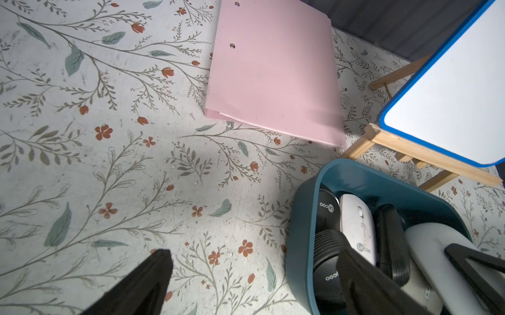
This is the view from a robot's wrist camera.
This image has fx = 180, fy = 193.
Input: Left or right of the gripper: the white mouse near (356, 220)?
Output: Right, that's it.
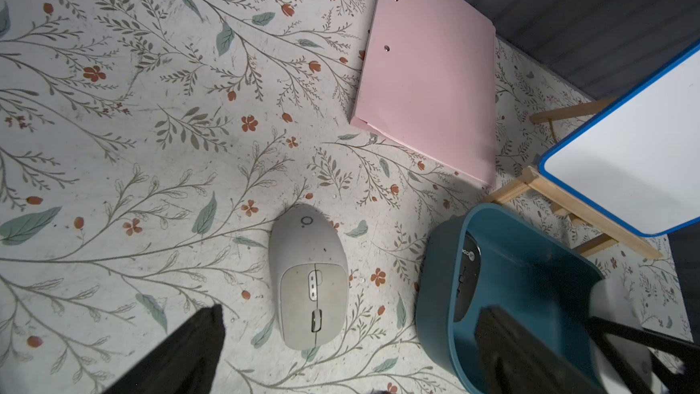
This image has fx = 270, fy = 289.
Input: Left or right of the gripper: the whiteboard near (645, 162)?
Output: Right, that's it.
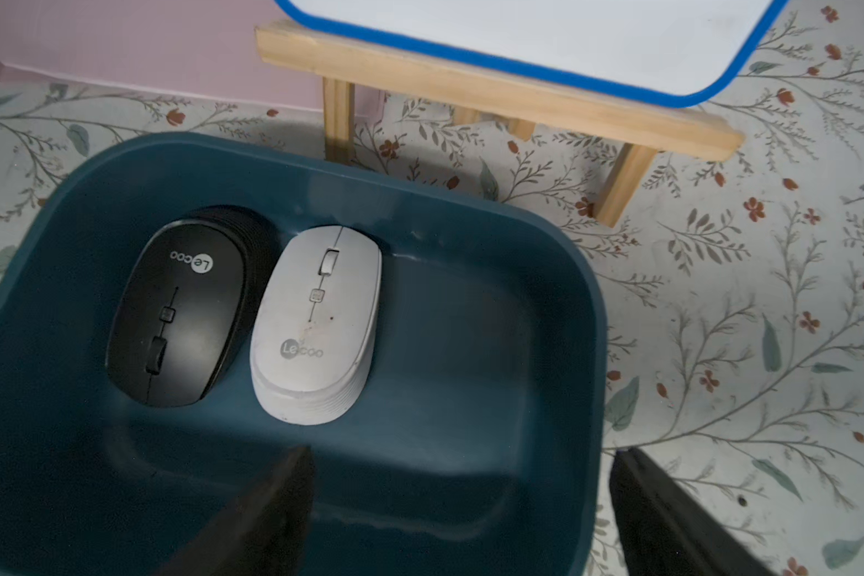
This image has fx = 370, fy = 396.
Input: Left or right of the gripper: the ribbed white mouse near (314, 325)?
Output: Left, that's it.
